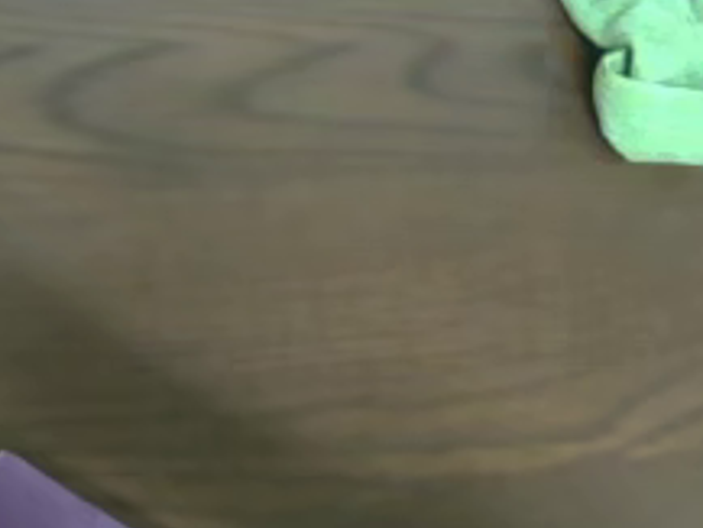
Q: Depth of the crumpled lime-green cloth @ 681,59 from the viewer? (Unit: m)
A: 0.751
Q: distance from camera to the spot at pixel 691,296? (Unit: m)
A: 0.724
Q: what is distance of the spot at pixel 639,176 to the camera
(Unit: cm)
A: 75.2
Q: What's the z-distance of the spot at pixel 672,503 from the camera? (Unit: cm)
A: 64.5
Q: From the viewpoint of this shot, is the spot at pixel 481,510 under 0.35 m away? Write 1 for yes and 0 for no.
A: 0
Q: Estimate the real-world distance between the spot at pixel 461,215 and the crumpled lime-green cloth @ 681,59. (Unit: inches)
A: 7.7
